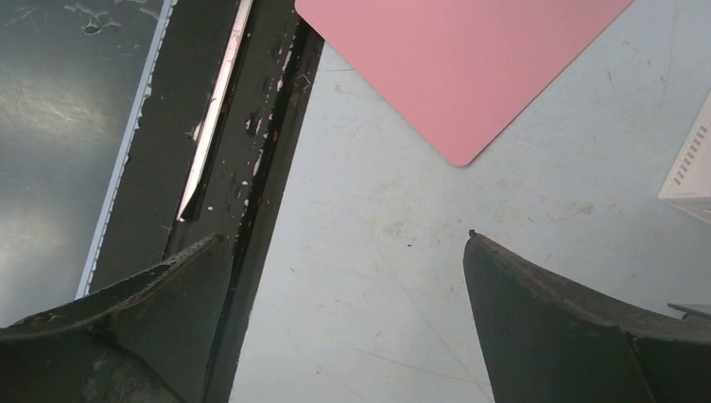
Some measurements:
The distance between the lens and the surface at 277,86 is 14.6 inches.
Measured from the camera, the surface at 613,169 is 14.4 inches away.
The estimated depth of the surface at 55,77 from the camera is 14.6 inches.
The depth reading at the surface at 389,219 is 14.4 inches.
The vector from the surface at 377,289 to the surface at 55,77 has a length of 14.1 inches.
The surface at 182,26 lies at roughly 14.6 inches from the camera.
